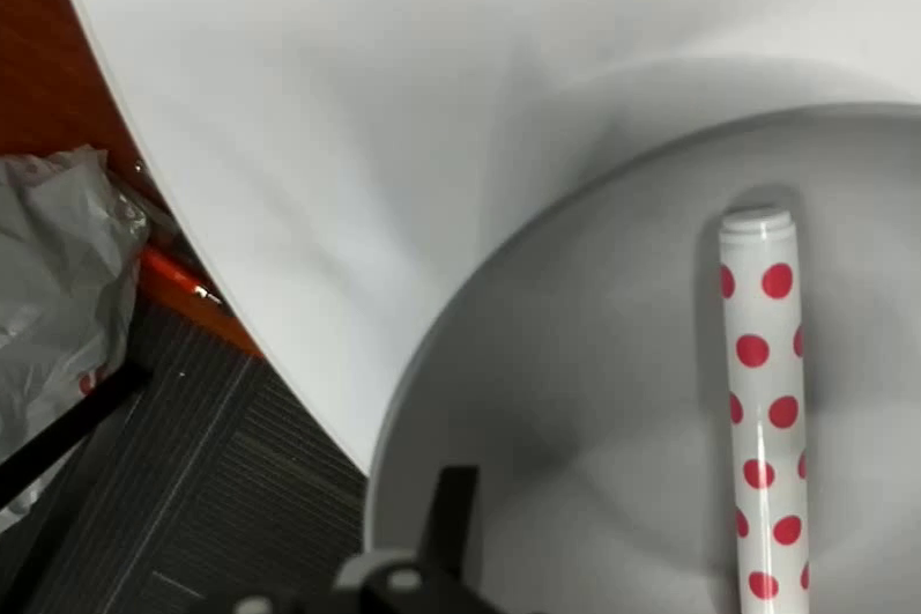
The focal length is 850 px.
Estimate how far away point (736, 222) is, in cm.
19.0
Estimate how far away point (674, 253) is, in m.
0.201
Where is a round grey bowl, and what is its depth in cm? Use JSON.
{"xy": [552, 387], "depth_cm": 21.0}
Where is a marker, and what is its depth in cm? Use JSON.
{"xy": [770, 445], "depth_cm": 21.0}
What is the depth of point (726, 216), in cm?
19.3
